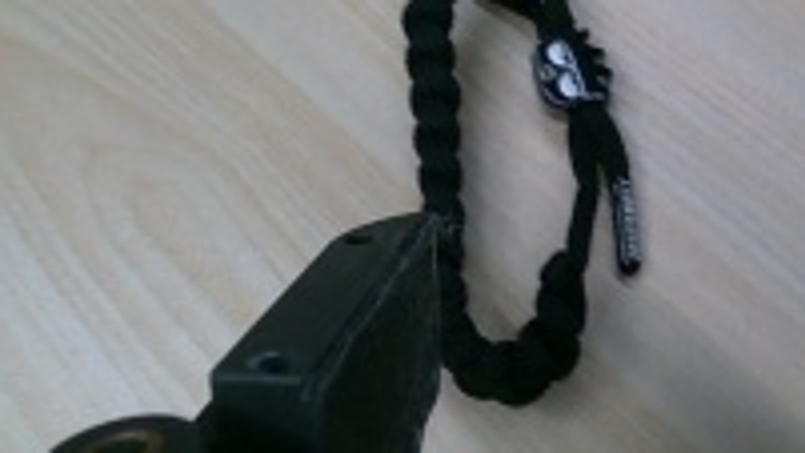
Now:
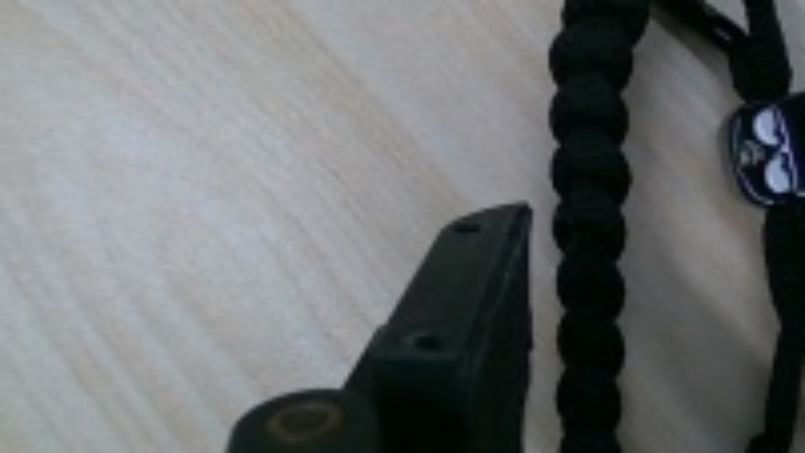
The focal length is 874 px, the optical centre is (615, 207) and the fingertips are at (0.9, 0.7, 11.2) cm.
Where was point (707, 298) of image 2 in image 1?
[533, 187]
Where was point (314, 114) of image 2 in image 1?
[248, 98]
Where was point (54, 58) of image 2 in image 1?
[63, 84]
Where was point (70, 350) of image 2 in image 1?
[65, 285]
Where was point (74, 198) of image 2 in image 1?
[73, 176]
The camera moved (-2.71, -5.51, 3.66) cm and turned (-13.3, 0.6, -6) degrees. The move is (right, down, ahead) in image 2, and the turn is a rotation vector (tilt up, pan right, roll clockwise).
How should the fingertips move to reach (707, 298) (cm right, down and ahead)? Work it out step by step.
Same point in image 1: (533, 187)
Lens distortion: small
With the camera's turn undone = (533, 187) rotated by (13.3, -0.6, 6) degrees = (534, -30)
Disparity in y = -30 − 298 = -328 px
Pixels from centre = -30 − 207 = -237 px
Depth = (focal length × move down − pixels from centre × move ahead) ÷ disparity = (874 × (-5.51) − (-237) × 3.66) ÷ (-328) = (-4815.74 − (-867.42)) ÷ (-328) = -3948.32 ÷ (-328) = 12.0 cm
Right of the camera = (x − centre x) × depth ÷ focal length = (707 − 615) × 12.0 ÷ 874 = 1.3 cm
Down from the camera = (y − centre y) × depth ÷ focal length = (298 − 207) × 12.0 ÷ 874 = 1.2 cm
From the fingertips = (right, down, depth) − fingertips = (1.3, 1.2, 12.0) − (0.9, 0.7, 11.2) = (0.4, 0.5, 0.8) cm
If I closed now, would that point be between the fingertips? maybe
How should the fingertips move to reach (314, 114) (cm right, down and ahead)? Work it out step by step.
Same point in image 1: (248, 98)
Lens distortion: small
With the camera's turn undone = (248, 98) rotated by (13.3, -0.6, 6) degrees = (239, -161)
Disparity in y = -161 − 114 = -275 px
Pixels from centre = -161 − 207 = -368 px
Depth = (focal length × move down − pixels from centre × move ahead) ÷ disparity = (874 × (-5.51) − (-368) × 3.66) ÷ (-275) = (-4815.74 − (-1346.88)) ÷ (-275) = -3468.86 ÷ (-275) = 12.6 cm
Right of the camera = (x − centre x) × depth ÷ focal length = (314 − 615) × 12.6 ÷ 874 = -4.3 cm
Down from the camera = (y − centre y) × depth ÷ focal length = (114 − 207) × 12.6 ÷ 874 = -1.3 cm
From the fingertips = (right, down, depth) − fingertips = (-4.3, -1.3, 12.6) − (0.9, 0.7, 11.2) = (-5.2, -2.0, 1.4) cm
If I closed now, would that point be between the fingertips? no
